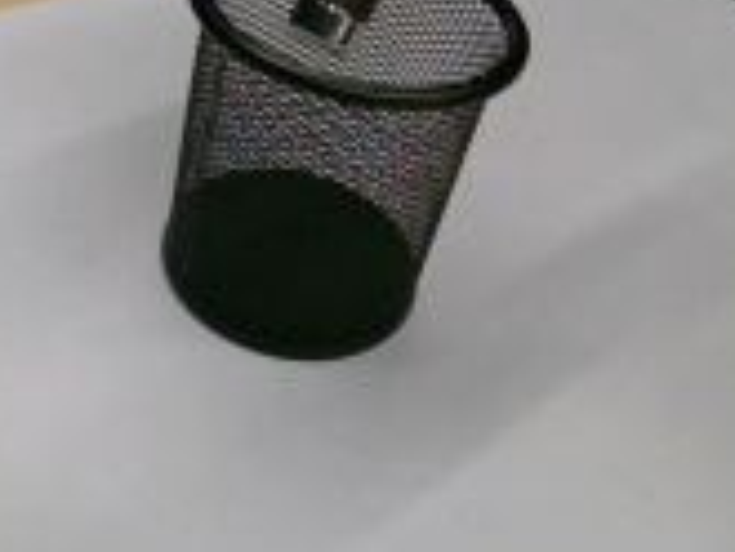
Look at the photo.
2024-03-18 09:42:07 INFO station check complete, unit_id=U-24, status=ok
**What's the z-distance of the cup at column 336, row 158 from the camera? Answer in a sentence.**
The range from the camera to the cup at column 336, row 158 is 237mm.

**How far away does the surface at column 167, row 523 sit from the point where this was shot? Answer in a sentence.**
The surface at column 167, row 523 has a depth from the camera of 241mm.

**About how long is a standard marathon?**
About 42.2 kilometres

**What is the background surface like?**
It is a plain, pale grey or white surface with soft shadows on it.

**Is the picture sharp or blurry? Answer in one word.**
Blurry

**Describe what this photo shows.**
A black mesh holder with a round rim and a solid dark base is seen from above at an angle, with its top cut off by the edge of the photo. A small dark and silvery object shows near its rim. The pale surface around it is mostly bare, with soft shadows across it.

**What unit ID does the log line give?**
U-24

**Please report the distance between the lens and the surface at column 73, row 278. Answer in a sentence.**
Seen from the camera, the surface at column 73, row 278 lies at a depth of 289mm.

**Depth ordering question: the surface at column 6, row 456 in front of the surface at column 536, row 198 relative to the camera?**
Yes

